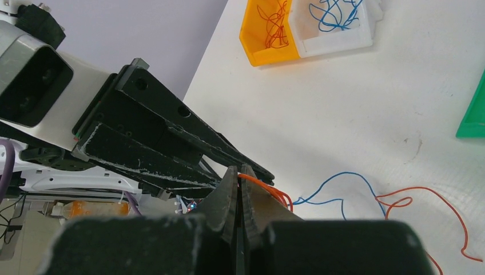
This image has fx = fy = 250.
(1) depth of the green tray at x=472, y=126
Use a full sentence.
Solution: In this image, the depth of the green tray at x=472, y=126 is roughly 23.6 centimetres.
(2) depth of the orange bin at x=265, y=34
Use a full sentence.
Solution: In this image, the depth of the orange bin at x=265, y=34 is roughly 52.2 centimetres.
(3) In this picture, the green tray at x=472, y=126 is left of the gripper or right? Use a full sentence.
Solution: The green tray at x=472, y=126 is positioned to the gripper's right.
(4) What lateral correction lines the TCP up with the orange bin at x=265, y=34? Use a full sentence.
Solution: The horizontal offset in the image from the tool tip to the orange bin at x=265, y=34 is 4.8 centimetres to the right.
